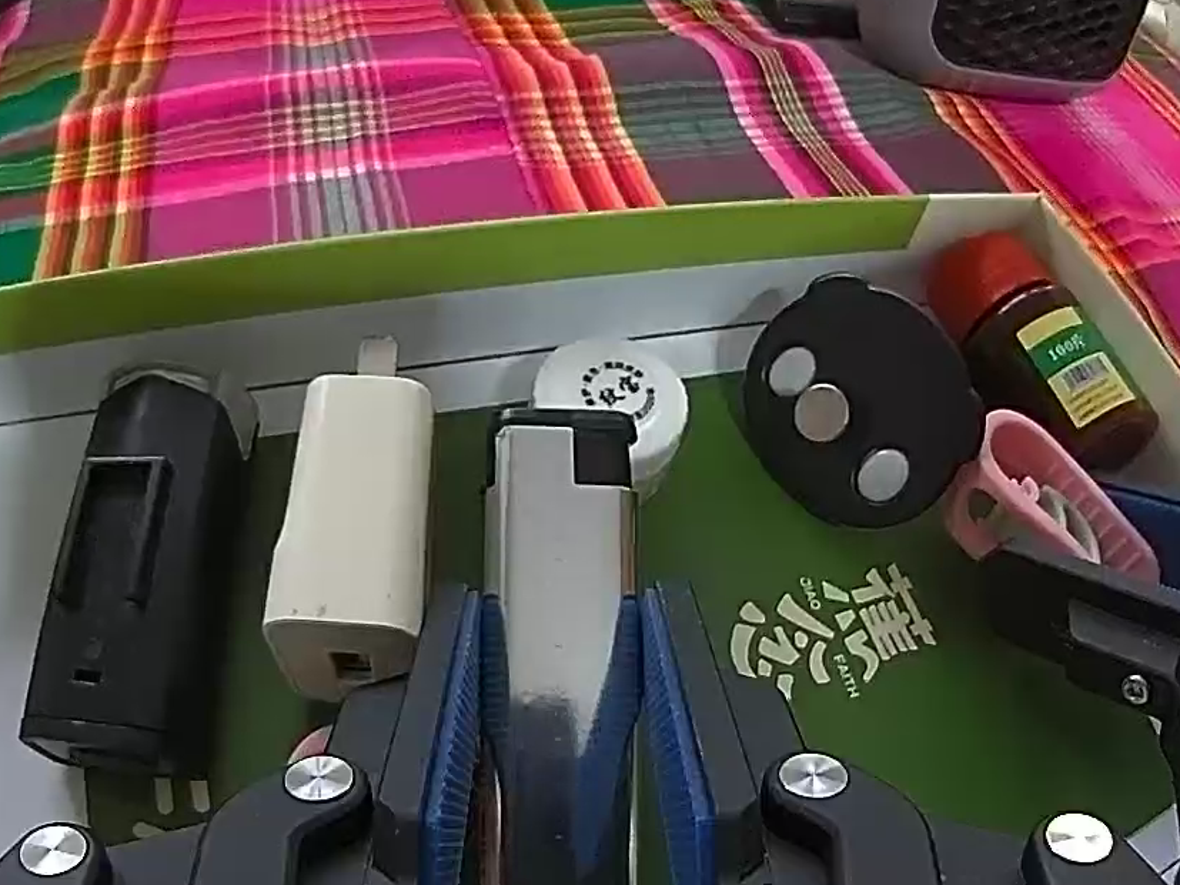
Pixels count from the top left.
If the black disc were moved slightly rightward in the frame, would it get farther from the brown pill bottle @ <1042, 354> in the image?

No.

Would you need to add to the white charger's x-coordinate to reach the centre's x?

Yes.

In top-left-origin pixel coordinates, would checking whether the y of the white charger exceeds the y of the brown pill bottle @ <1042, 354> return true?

Yes.

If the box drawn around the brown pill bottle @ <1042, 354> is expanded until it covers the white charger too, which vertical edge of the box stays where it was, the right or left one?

Right.

